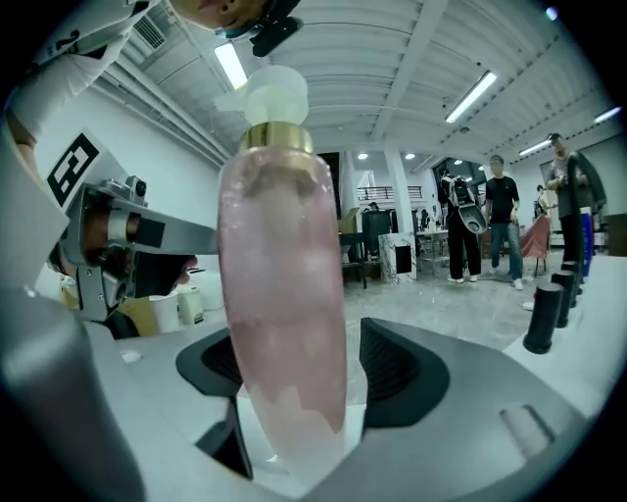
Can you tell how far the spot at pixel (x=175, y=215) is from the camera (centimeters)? Close to 165.7 cm.
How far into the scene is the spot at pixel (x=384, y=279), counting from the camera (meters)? Its depth is about 2.247 m.
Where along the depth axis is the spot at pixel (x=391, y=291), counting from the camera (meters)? I'd estimate 1.746 m.
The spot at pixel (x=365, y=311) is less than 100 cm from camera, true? no
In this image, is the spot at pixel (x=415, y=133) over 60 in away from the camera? yes
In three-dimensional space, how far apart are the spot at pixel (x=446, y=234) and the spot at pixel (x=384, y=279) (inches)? They're about 61.0 in apart.
